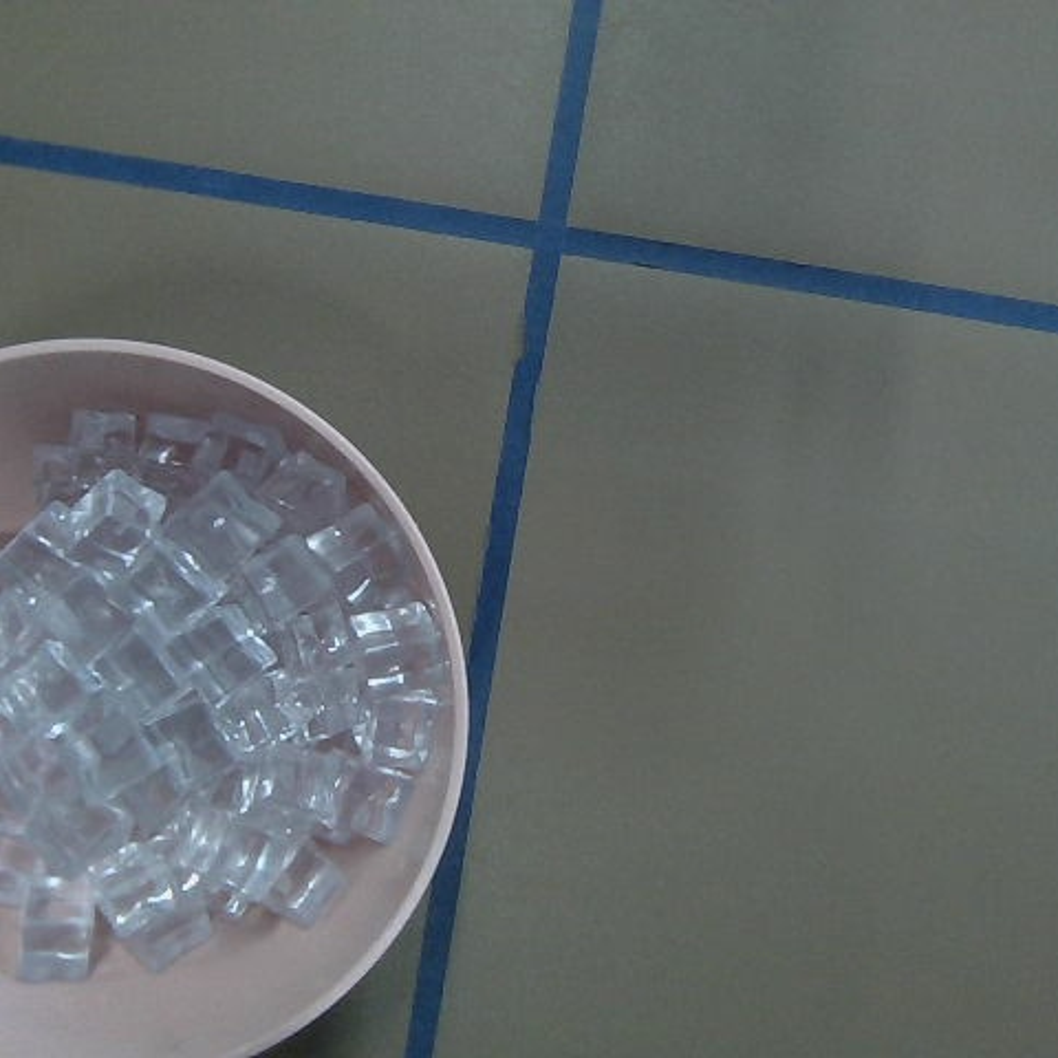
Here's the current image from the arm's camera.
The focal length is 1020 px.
- Would the ice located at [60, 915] be in the half of this photo touching the neighbouring image if the neighbour went on the right?
= no
- Suppose a robot must pull the ice, not push it, so it ends up further off-centre in the image. Which side of the ice should the gripper hold, right or left?
= left
